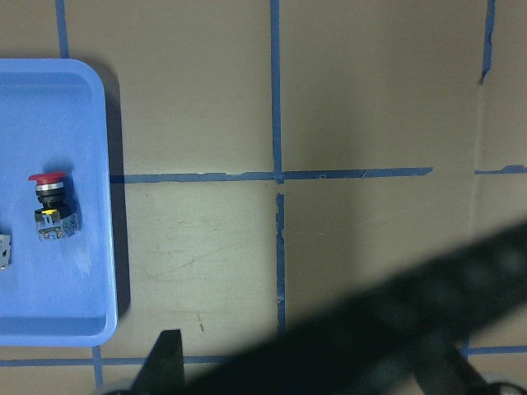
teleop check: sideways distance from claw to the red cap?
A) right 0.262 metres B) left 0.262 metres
B)
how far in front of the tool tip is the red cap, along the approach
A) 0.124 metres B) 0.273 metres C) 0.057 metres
B)
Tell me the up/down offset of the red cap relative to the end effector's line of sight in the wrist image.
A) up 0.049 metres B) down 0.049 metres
A)
